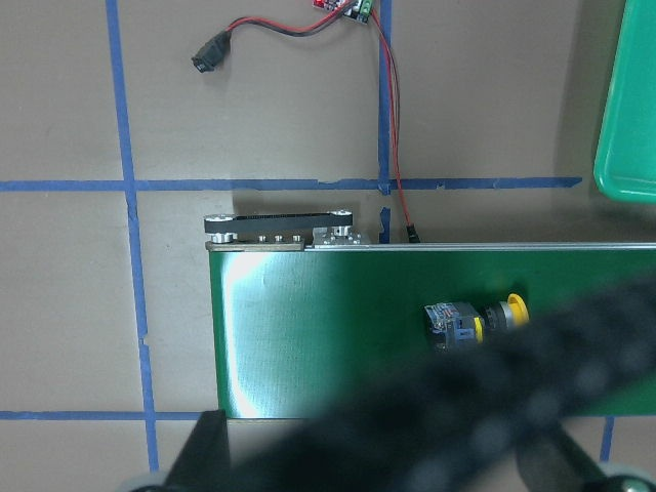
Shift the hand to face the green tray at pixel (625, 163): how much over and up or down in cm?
Right 25.9 centimeters, up 10.3 centimeters

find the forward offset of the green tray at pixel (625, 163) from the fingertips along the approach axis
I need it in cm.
About 29.5 centimeters

